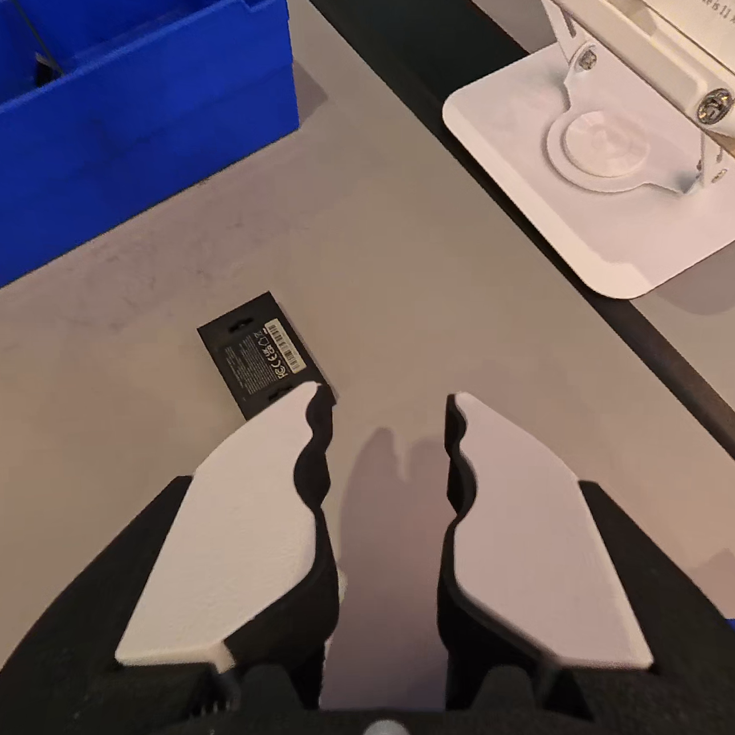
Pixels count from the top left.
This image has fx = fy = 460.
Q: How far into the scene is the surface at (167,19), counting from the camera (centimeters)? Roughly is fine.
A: about 47 cm
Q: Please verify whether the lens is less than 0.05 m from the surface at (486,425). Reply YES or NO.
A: NO
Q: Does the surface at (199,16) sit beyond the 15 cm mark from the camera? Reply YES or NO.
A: YES
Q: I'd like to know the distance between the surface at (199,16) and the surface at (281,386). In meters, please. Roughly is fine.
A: about 0.22 m
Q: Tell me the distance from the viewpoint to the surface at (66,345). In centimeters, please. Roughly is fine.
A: about 33 cm
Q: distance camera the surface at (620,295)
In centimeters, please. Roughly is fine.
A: about 31 cm
